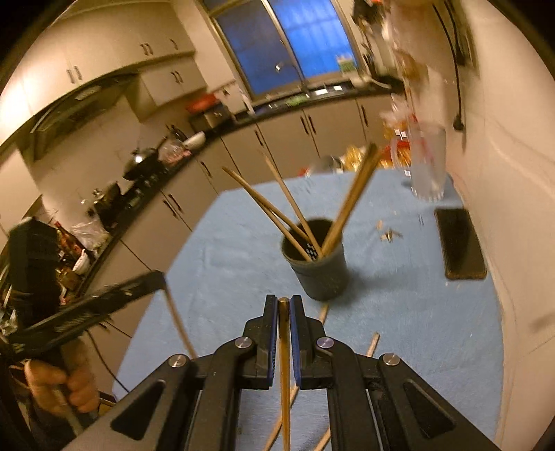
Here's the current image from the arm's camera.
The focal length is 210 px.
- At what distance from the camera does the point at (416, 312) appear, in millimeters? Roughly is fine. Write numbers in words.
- two hundred forty millimetres
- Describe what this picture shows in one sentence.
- A black gripper reaches over a blue-grey table holding a dark cup of wooden sticks, a few loose sticks, a clear pitcher and a black phone-like object, with a kitchen behind.
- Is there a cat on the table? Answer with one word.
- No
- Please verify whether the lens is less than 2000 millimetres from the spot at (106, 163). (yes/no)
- yes
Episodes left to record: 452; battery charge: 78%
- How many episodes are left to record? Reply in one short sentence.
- There are 452 episodes left to record.
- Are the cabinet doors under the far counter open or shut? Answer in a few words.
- They are shut.
